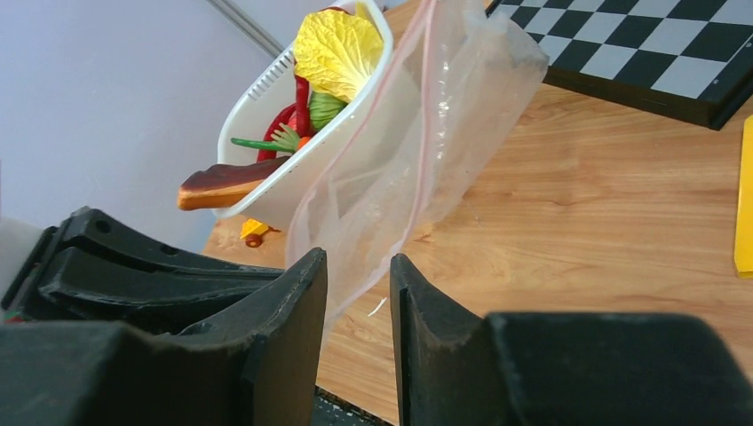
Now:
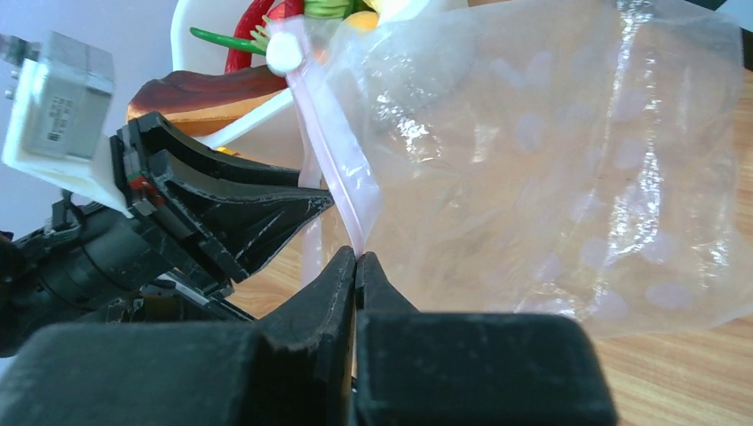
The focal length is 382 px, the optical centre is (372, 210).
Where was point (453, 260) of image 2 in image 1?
hidden
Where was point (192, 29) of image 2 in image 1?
[232, 139]
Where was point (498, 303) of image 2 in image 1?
hidden
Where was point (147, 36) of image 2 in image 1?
[208, 153]
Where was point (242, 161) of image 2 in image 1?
moved
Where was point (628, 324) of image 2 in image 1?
hidden
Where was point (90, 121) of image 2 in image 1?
moved
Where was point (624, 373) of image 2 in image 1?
hidden
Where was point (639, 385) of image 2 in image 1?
hidden
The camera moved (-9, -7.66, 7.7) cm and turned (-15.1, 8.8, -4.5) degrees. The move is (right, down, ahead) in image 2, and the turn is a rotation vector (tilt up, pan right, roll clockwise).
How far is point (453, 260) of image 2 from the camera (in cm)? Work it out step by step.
Match in image 1: hidden, so can't triangulate
Depth by eye ≈ 36.0 cm
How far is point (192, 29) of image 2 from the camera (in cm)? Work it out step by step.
Match in image 1: (232, 139)
Lens distortion: small
Corrected for the turn = (232, 139) rotated by (15.1, -8.8, 4.5) degrees = (154, 0)
Shift in x = 154 − 192 = -38 px
Pixels from centre = 154 − 372 = -218 px
Depth = (focal length × move right − pixels from centre × move ahead) / shift = (382 × (-9) − (-218) × 7.7) / (-38) = (-3438 − (-1678.6)) / (-38) = -1759.4 / (-38) = 46.3 cm
